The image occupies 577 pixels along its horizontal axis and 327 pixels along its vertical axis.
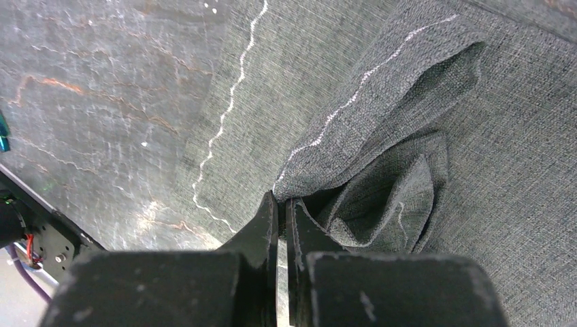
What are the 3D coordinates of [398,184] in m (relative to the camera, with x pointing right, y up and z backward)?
(0.062, -0.011, -0.164)

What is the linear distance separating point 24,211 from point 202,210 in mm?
262

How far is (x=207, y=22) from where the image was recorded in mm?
202

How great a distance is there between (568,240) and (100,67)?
0.344m

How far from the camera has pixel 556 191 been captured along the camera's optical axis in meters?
0.147

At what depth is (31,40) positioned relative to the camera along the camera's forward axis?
0.272 m

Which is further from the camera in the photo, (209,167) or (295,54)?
(209,167)

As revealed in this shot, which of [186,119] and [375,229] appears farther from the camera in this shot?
[186,119]

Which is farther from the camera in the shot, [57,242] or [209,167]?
[57,242]

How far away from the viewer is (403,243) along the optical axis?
174 millimetres

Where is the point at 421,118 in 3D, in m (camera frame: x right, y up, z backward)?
(0.068, 0.023, -0.148)

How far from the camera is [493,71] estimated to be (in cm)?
14.2

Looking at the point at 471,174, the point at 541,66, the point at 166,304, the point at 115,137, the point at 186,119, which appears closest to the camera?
the point at 166,304

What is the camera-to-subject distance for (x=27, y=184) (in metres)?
0.356

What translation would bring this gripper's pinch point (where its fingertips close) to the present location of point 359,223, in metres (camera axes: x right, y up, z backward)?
(0.045, -0.019, -0.026)

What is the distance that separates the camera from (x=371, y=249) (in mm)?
172

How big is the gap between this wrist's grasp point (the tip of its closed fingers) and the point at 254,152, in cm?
7.9

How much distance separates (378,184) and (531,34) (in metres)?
0.099

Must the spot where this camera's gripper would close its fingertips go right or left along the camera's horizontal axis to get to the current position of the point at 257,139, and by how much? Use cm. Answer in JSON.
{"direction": "left", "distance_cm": 2.0}

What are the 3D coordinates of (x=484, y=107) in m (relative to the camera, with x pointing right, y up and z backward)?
(0.100, 0.029, -0.149)

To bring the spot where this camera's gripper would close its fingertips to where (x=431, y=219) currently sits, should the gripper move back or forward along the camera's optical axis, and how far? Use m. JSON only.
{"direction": "forward", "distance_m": 0.022}

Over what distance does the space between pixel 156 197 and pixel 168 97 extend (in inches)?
3.86

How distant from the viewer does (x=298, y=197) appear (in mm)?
132

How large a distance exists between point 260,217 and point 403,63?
0.098 m

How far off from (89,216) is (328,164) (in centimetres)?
31.3

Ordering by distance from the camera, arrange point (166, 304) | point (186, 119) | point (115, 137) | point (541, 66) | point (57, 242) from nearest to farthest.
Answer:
1. point (166, 304)
2. point (541, 66)
3. point (186, 119)
4. point (115, 137)
5. point (57, 242)

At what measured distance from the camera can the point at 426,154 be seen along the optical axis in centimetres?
16.0
